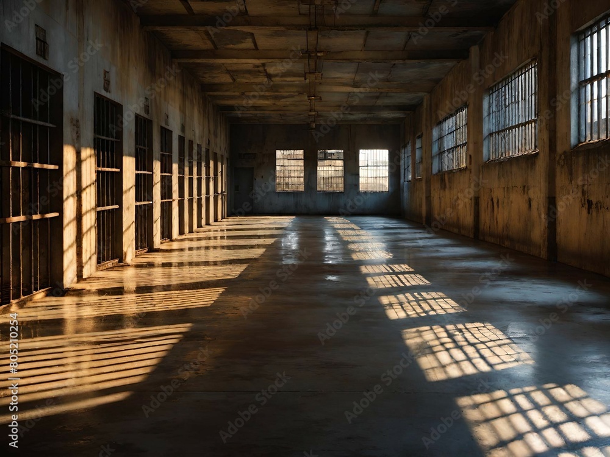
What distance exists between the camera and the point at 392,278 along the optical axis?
9422 mm

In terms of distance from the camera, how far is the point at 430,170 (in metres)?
24.0

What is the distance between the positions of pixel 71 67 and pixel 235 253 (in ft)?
18.5

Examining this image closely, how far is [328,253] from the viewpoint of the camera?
13344mm

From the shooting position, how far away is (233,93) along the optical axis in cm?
2295

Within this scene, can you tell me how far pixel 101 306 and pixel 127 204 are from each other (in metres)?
5.50

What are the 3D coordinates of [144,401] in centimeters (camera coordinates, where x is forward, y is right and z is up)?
(378, -101, -109)

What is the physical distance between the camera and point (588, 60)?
10203 mm

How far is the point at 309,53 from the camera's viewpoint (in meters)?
16.5

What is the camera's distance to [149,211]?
14578 mm

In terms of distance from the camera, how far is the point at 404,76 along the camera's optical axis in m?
20.9

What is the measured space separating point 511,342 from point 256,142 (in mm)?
29618

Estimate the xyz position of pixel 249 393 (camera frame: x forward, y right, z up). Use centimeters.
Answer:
(391, -36, -107)

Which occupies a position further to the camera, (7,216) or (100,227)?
(100,227)

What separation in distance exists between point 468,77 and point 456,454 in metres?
15.8

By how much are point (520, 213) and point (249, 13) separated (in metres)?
7.69

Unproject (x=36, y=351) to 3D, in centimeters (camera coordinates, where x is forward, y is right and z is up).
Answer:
(509, -227, -104)

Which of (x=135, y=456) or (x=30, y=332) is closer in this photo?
(x=135, y=456)

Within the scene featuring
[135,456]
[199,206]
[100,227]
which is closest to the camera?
[135,456]

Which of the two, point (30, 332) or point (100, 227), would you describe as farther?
point (100, 227)

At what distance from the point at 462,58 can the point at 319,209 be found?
18290mm

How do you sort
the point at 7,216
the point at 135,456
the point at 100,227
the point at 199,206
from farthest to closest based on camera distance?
the point at 199,206
the point at 100,227
the point at 7,216
the point at 135,456

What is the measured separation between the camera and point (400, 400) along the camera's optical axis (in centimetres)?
379
